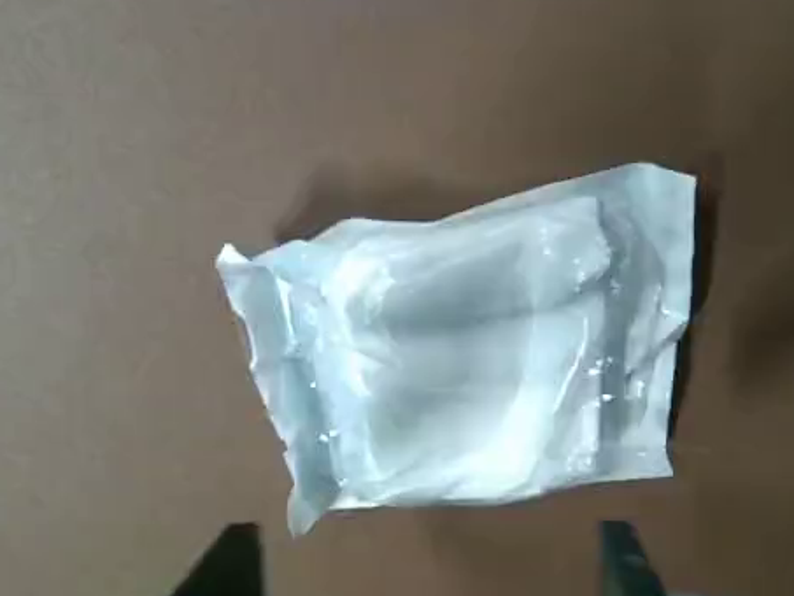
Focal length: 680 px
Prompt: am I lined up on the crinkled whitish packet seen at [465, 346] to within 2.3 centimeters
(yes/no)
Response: No

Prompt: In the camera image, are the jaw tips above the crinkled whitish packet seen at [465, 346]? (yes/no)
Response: No

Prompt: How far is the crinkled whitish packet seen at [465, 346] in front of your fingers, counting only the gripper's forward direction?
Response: 1.6 centimeters

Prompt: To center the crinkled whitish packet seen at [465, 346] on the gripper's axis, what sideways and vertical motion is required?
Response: Right: 0.7 centimeters, up: 4.2 centimeters

